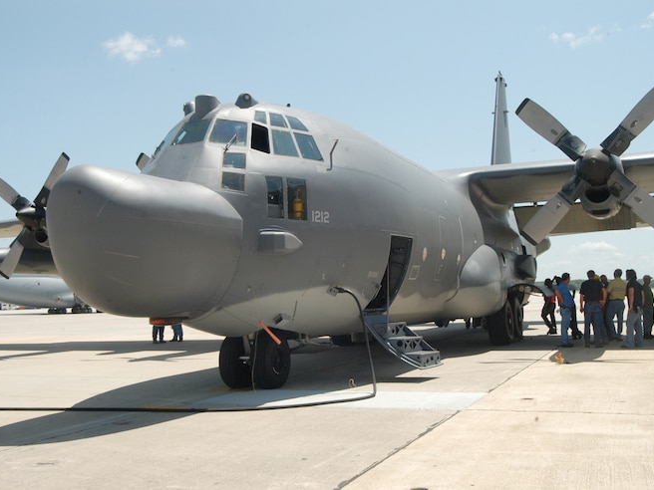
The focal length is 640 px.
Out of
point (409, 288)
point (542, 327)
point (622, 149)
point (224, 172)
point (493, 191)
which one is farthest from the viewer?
point (542, 327)

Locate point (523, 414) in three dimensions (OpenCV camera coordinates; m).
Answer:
(2.12, 1.83, 6.91)

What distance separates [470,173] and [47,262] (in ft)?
43.6

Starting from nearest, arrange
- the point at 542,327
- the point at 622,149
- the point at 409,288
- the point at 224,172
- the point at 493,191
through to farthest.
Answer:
the point at 224,172 → the point at 409,288 → the point at 622,149 → the point at 493,191 → the point at 542,327

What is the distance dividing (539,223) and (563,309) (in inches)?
84.6

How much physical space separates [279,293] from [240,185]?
4.96 feet

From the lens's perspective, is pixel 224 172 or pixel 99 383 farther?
pixel 99 383

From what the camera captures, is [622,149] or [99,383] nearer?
[99,383]

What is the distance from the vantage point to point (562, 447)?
5467 mm

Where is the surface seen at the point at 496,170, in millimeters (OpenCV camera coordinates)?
(4034, -1763, 15239)

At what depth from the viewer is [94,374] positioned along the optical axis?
12.5 meters

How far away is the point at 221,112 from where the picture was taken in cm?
885

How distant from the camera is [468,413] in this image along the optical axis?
704 cm

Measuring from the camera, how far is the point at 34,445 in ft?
20.7

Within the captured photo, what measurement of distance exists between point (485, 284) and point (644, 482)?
9.56m

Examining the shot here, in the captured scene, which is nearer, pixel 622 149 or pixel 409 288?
pixel 409 288

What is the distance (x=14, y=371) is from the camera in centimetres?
1350

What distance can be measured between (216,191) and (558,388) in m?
5.24

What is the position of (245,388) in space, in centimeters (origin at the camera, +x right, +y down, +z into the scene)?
(-119, 212, 945)

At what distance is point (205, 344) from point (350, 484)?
15.5 metres

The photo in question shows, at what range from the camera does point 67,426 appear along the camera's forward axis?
7.31 m

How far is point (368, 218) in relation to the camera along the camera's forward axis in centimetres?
968

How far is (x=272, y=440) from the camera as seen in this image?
241 inches
